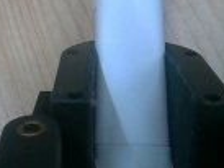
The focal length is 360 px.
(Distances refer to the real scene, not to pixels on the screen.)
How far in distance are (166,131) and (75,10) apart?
0.056 m

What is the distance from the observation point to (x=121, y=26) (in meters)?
0.094

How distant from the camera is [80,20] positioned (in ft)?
0.396

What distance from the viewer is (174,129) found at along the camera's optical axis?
88 mm

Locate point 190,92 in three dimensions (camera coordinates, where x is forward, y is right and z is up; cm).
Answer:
(7.9, 1.7, -0.2)

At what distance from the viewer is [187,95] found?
0.261 feet

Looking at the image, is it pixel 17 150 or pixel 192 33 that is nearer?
pixel 17 150

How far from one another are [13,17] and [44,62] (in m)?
0.020

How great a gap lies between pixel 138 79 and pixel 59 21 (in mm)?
43

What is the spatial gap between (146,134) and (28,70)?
4.6 centimetres

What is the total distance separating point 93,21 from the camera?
10.4cm

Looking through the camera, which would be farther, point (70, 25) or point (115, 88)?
point (70, 25)

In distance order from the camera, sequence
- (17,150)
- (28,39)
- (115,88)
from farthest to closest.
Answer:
(28,39) > (115,88) > (17,150)

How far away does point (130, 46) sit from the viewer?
3.66 inches

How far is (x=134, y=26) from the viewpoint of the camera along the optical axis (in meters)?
0.094

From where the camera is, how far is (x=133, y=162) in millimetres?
87

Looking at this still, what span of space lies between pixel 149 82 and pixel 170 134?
1.4 cm

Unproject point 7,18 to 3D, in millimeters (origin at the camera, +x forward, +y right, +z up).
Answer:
(119, -36, 22)

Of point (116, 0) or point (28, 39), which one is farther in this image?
point (28, 39)

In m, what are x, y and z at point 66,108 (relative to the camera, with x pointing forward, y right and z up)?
(0.074, -0.010, -0.005)

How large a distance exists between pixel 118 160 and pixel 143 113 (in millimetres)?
13

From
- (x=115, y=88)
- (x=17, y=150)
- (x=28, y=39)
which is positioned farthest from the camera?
(x=28, y=39)

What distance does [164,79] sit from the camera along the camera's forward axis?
9.5 cm
